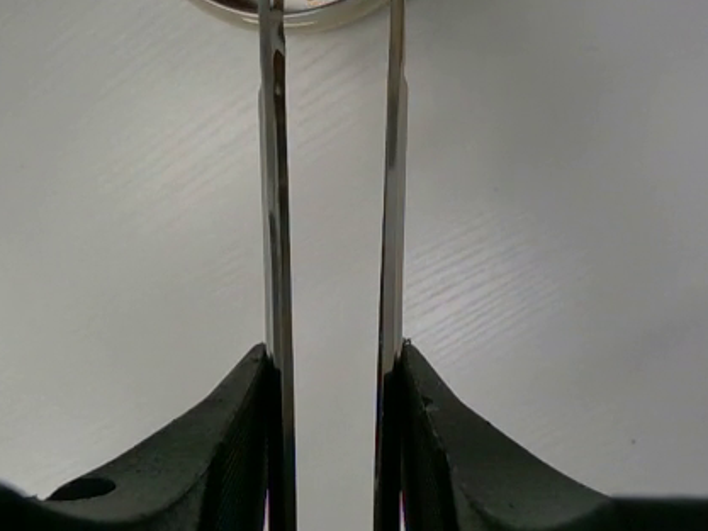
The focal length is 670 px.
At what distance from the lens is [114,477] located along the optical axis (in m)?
0.078

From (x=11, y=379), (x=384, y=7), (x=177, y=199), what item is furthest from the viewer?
(x=11, y=379)

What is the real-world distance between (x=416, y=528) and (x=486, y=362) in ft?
0.709

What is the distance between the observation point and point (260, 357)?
135 millimetres

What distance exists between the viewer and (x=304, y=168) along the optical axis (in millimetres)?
283

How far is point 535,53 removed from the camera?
261 millimetres

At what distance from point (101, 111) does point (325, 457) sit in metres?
0.189

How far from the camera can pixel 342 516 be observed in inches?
13.07

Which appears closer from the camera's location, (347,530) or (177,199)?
(177,199)

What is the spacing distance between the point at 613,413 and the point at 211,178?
0.209 metres

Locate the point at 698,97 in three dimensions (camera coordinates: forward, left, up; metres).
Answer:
(0.261, -0.136, 0.066)

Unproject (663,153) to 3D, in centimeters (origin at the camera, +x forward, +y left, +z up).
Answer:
(26.8, -12.5, 4.5)

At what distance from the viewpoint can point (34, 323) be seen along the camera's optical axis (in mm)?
316

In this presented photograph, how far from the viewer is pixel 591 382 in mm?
299

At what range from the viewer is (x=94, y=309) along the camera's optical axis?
31.1 cm

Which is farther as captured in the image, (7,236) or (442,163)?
(7,236)

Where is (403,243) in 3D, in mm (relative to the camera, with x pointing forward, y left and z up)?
(288, -21, 10)

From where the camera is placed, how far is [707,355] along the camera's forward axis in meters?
0.291

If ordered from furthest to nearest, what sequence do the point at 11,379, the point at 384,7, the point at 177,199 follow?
1. the point at 11,379
2. the point at 177,199
3. the point at 384,7

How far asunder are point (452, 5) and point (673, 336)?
17.0 cm

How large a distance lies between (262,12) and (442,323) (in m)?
0.150

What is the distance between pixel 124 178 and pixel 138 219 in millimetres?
19
